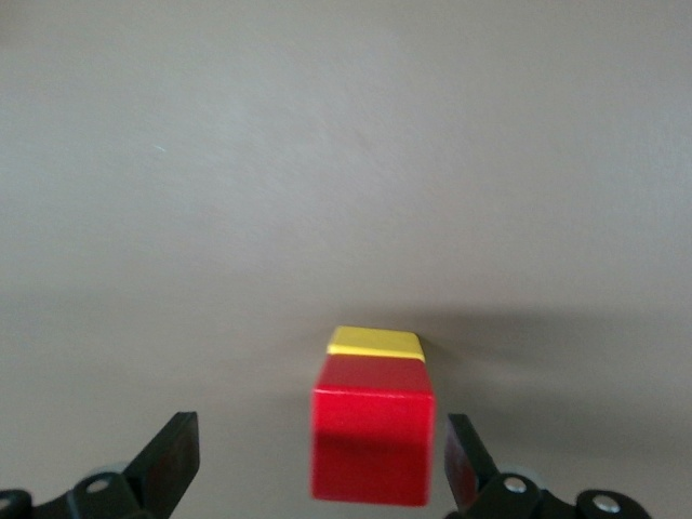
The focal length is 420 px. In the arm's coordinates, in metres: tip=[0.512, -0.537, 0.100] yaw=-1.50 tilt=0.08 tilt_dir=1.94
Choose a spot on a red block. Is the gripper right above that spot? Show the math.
Red block: pixel (373, 402)
Going straight down, the gripper lands at: (326, 408)
Gap right in the picture ≈ 0.020 m
Gap up in the picture ≈ 0.003 m
Picture right, in the arm's axes = (cos(yaw), sin(yaw)) = (cos(-1.50), sin(-1.50)) = (0.071, -0.997)
Picture up, in the arm's axes = (-sin(yaw), cos(yaw)) = (0.997, 0.071)
Move = gap right * picture right + gap up * picture up = 0.020 * (0.071, -0.997) + 0.003 * (0.997, 0.071) = (0.004, -0.020) m
New position = tip + move = (0.512, -0.537) + (0.004, -0.020) = (0.516, -0.557) m
Distance to move = sqrt(0.004^2 + (-0.020)^2) = 0.02040 m
Lined up (within 0.02 m)? 0.02040 >= 0.02, so no
